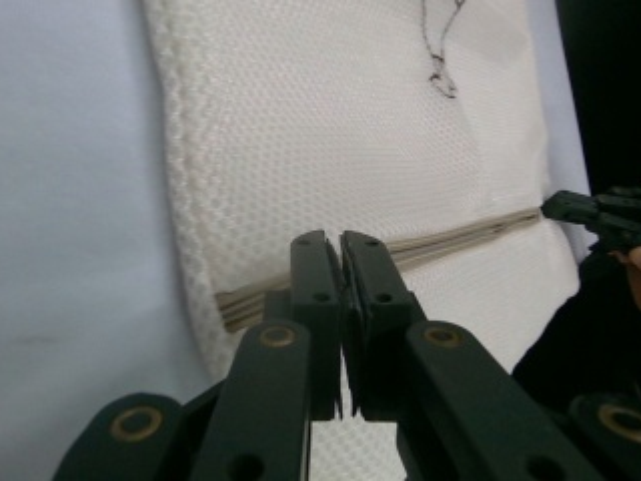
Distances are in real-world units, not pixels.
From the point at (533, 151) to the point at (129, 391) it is 39.7 cm.
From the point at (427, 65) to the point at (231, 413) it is 26.5 cm.
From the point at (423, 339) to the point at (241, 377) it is 3.0 cm.
